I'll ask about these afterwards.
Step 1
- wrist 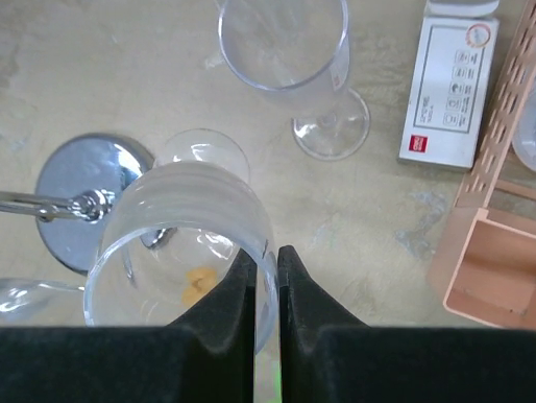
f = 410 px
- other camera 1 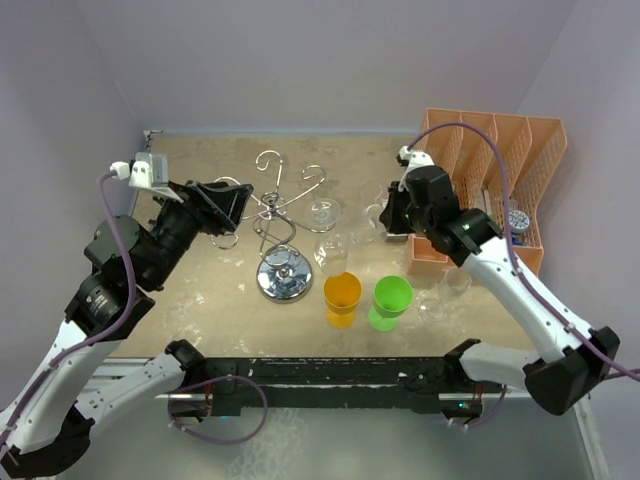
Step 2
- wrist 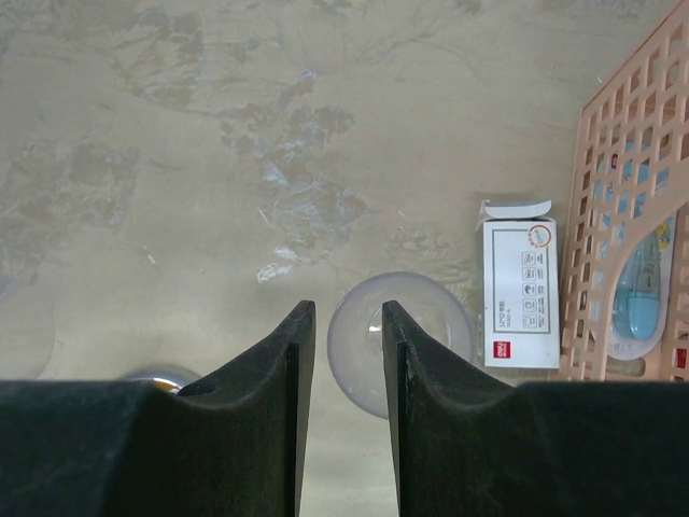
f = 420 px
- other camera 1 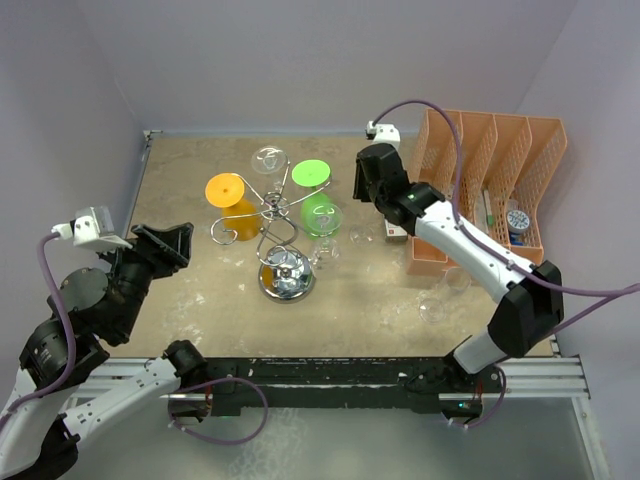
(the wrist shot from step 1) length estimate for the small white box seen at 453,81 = 125 millimetres
